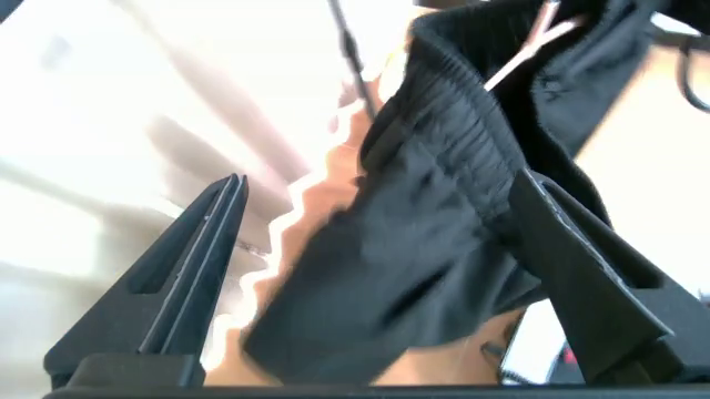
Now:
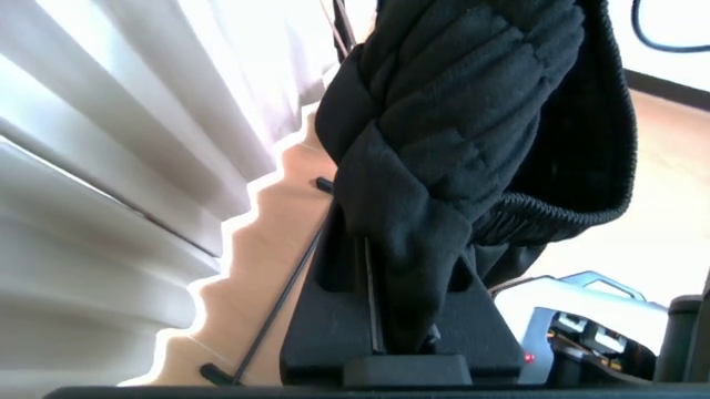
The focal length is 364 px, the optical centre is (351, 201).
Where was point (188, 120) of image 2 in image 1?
[228, 131]
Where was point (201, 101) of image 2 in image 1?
[239, 113]
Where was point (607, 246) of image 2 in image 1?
[673, 234]
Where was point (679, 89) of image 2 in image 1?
out of view
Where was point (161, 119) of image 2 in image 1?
[203, 133]
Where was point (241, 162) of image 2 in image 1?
[283, 165]
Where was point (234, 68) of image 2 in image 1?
[268, 79]
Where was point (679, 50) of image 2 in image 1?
out of view
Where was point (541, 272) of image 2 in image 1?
hidden
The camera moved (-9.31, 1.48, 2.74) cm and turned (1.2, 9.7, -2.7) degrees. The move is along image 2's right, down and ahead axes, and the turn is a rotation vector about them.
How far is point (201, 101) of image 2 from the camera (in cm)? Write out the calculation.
Same point in image 1: (239, 113)
Lens distortion: small
Corrected for the turn = (239, 113) rotated by (-1.2, -9.7, 2.7) degrees = (172, 108)
Shift in x = 172 - 201 = -29 px
Pixels from centre = 172 - 351 = -179 px
Depth = (focal length * move right - pixels from centre * move ahead) / shift = (364 * (-9.31) - (-179) * 2.74) / (-29) = (-3388.84 - (-490.46)) / (-29) = -2898.38 / (-29) = 99.9 cm
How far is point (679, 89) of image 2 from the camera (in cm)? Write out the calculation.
Same point in image 1: out of view, so can't triangulate
Depth by eye ~ 140.6 cm
